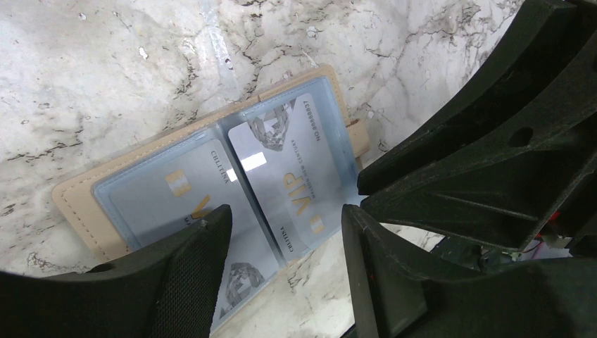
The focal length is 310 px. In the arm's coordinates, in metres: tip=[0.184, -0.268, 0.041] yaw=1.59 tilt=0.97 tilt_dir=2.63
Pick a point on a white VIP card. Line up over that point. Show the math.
White VIP card: pixel (280, 146)
Spot straight below the gripper: (261, 203)
Gap right in the image ≈ 0.013 m
Gap up in the image ≈ 0.031 m
Image right, in the arm's axes = (cos(yaw), sin(yaw)) = (cos(1.59), sin(1.59)) = (-0.019, 1.000)
Image up, in the arm's axes = (-sin(yaw), cos(yaw)) = (-1.000, -0.019)
Move = gap right · image right + gap up · image up = 0.013 · (-0.019, 1.000) + 0.031 · (-1.000, -0.019) = (-0.031, 0.012) m
Goal = tip + move = (0.184, -0.268) + (-0.031, 0.012) = (0.153, -0.256) m
Distance to move = √((-0.031)² + 0.012²) = 0.033 m
Already lined up (within 0.02 m)? 0.033 ≥ 0.02, so no
